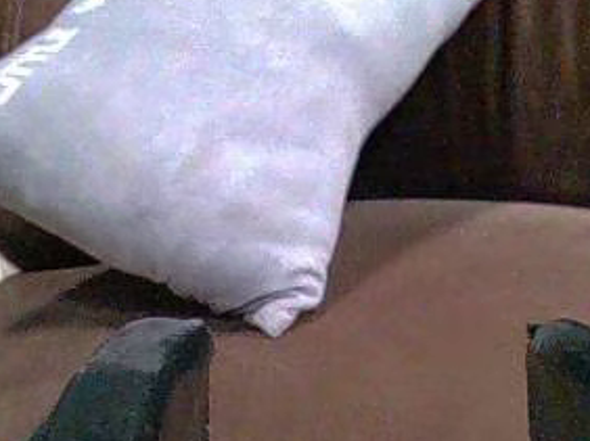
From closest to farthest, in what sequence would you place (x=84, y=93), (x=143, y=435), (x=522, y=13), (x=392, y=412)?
1. (x=143, y=435)
2. (x=392, y=412)
3. (x=84, y=93)
4. (x=522, y=13)

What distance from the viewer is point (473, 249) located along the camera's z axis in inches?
23.38

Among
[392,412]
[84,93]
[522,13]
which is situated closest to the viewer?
[392,412]

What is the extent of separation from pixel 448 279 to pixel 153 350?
0.47 m

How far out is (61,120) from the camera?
18.65 inches

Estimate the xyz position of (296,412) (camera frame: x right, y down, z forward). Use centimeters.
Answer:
(0.1, 9.7, 42.0)

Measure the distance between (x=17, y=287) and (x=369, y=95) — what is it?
292 mm

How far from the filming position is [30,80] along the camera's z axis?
0.49 m

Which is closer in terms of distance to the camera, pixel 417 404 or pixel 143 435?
pixel 143 435

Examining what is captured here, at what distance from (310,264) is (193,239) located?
0.236 feet

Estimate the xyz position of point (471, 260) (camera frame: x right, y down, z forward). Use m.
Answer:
(0.121, 0.028, 0.576)

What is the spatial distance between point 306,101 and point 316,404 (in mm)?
189

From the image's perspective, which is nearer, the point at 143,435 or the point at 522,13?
the point at 143,435

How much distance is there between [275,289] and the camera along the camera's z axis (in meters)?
0.48

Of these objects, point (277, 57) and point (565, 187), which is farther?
point (565, 187)

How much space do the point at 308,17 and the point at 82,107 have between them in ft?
0.50

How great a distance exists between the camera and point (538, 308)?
0.50 meters

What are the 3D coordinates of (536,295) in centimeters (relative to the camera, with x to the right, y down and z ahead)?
(14.9, 4.7, 51.7)

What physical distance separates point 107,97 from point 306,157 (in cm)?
11.9

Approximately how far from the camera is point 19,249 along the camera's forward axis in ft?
2.16

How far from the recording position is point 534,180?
0.71 meters

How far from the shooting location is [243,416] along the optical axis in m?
0.42

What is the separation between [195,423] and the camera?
0.09 meters
